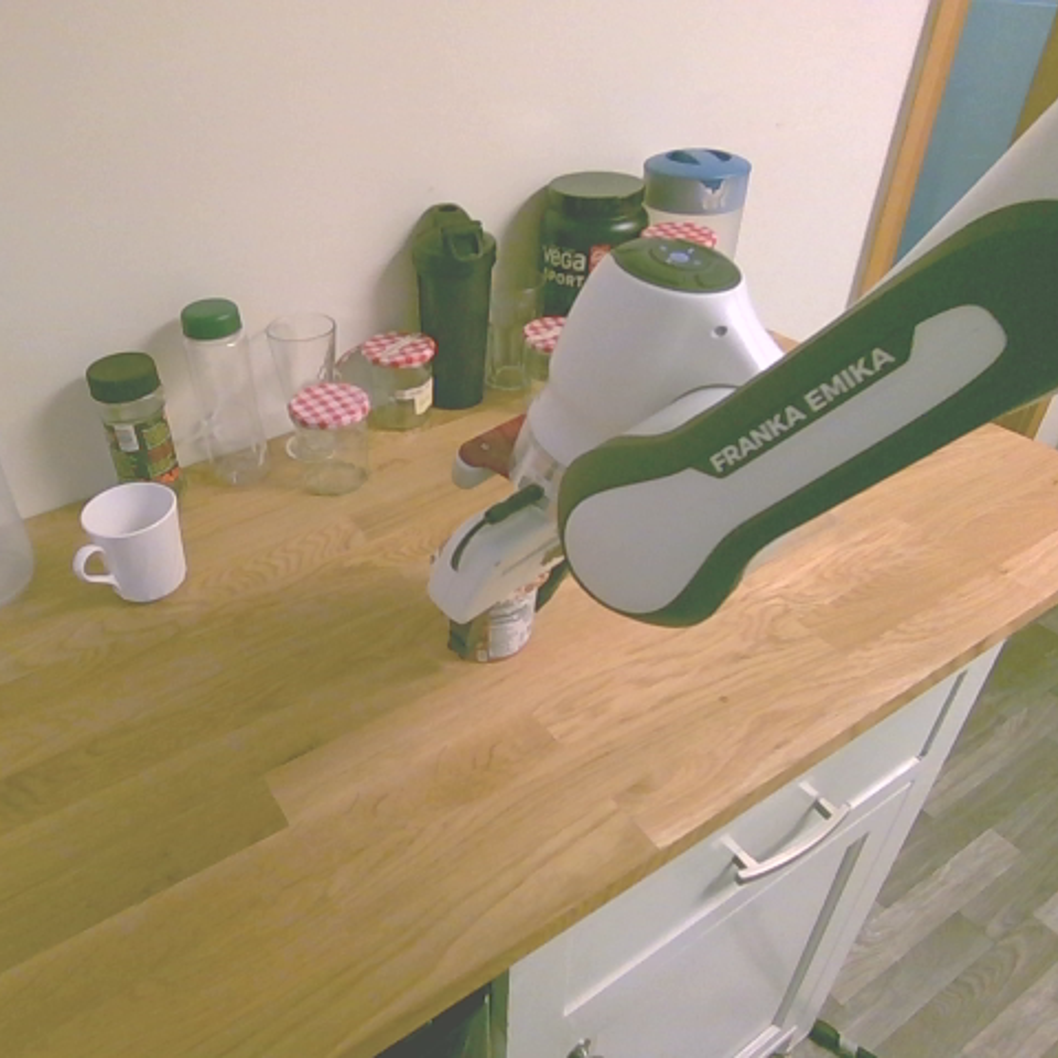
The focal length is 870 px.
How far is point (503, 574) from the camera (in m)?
0.575
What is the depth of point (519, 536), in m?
0.552
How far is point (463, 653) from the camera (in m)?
0.686
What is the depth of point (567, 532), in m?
0.433
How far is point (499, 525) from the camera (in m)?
0.548
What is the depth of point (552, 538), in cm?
60.4
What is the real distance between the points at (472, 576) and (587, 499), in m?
0.149
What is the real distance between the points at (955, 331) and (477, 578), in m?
0.307
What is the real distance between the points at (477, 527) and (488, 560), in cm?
2.5
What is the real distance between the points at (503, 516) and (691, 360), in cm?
14.5
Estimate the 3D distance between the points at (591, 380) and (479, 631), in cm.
24.0
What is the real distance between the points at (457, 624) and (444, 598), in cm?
9.2
